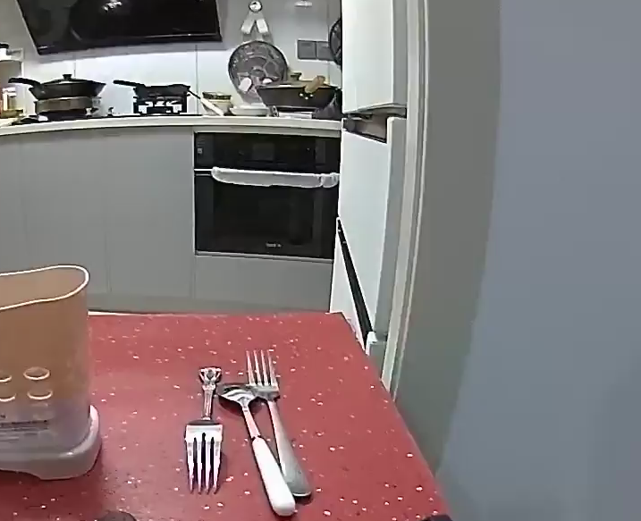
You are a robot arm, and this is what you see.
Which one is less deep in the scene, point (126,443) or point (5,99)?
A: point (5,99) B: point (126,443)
B
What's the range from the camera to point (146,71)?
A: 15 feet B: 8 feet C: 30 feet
B
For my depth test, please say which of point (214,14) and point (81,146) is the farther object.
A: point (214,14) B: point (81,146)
A
